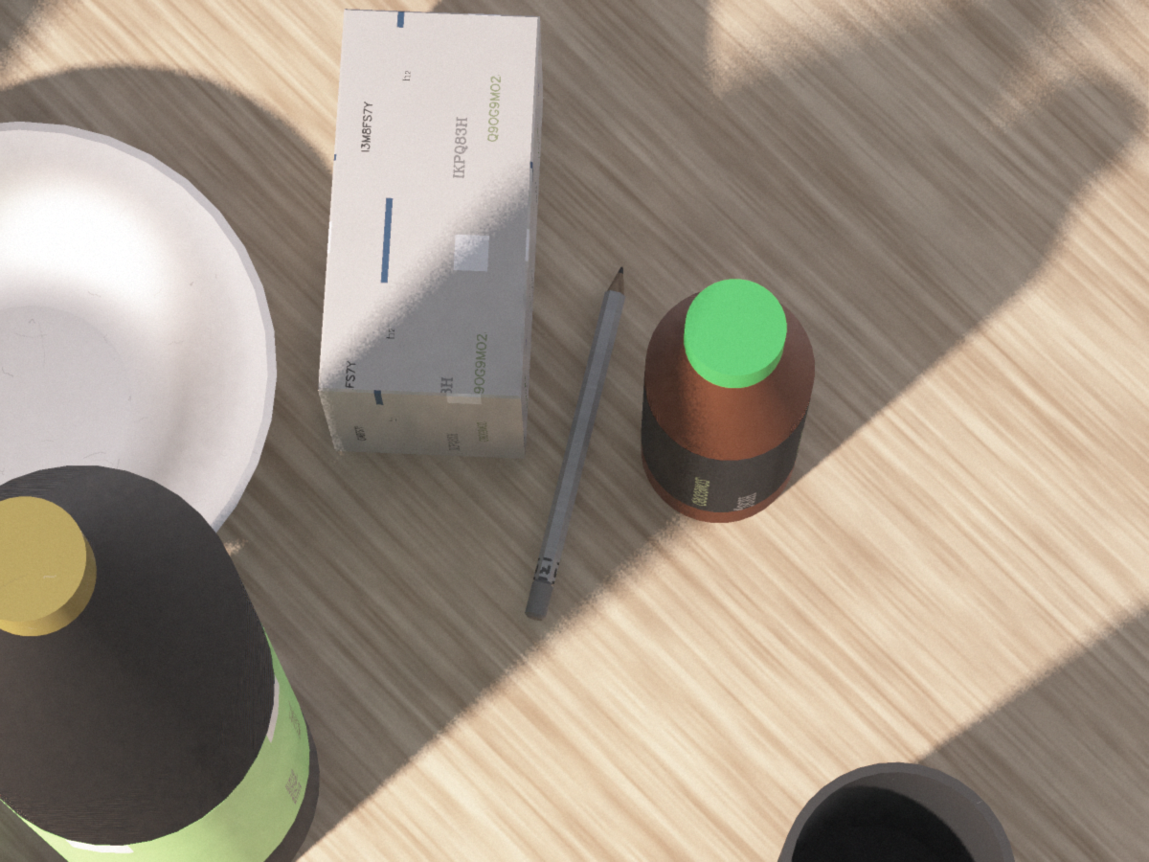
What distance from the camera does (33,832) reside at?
1.038 m

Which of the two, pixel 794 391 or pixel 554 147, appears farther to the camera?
pixel 554 147

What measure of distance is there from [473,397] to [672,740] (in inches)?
5.33

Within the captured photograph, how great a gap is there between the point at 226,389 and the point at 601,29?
7.31 inches

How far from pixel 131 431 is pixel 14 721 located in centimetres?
29.4

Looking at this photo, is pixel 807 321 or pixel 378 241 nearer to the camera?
pixel 378 241

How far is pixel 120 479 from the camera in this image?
0.821 m

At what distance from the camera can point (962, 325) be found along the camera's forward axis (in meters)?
1.084

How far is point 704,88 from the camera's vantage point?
1.108 meters

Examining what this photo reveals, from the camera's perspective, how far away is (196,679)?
2.630 feet

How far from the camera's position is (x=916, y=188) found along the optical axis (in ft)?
3.600

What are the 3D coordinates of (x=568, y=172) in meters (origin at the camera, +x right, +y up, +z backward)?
(-0.002, 0.089, -1.099)

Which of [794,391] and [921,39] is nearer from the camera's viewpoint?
[794,391]

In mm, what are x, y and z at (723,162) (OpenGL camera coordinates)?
(51, 93, -1100)

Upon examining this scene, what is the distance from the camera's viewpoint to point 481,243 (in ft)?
3.333

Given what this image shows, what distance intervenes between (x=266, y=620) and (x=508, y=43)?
0.206 m

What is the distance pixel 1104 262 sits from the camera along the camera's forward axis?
1.090 meters

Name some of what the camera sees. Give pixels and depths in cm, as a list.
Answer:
- box (433, 234): 101.7 cm
- bottle (725, 401): 96.1 cm
